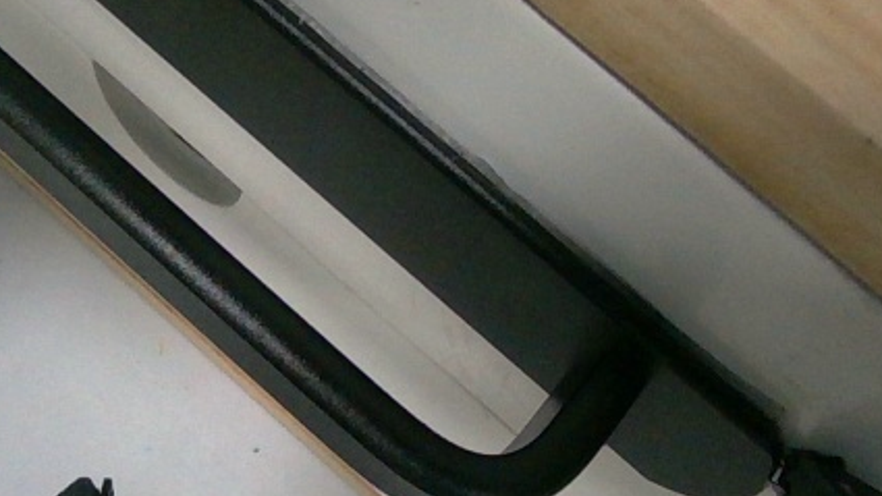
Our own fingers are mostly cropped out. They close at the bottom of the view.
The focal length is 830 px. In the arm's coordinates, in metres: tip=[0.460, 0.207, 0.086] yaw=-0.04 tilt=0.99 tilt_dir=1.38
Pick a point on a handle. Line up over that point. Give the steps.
Handle: at (299, 347)
Where the gripper would land: (405, 479)
Gap right in the picture ≈ -0.015 m
Gap up in the picture ≈ 0.011 m
Picture right, in the arm's axes = (cos(yaw), sin(yaw)) = (cos(-0.04), sin(-0.04)) = (0.999, -0.040)
Picture up, in the arm's axes = (-sin(yaw), cos(yaw)) = (0.040, 0.999)
Move = gap right × picture right + gap up × picture up = -0.015 × (0.999, -0.040) + 0.011 × (0.040, 0.999) = (-0.015, 0.012) m
Goal = tip + move = (0.460, 0.207) + (-0.015, 0.012) = (0.445, 0.219) m
Distance to move = √((-0.015)² + 0.012²) = 0.019 m
Lined up already (within 0.02 m)? 0.019 < 0.02, so yes
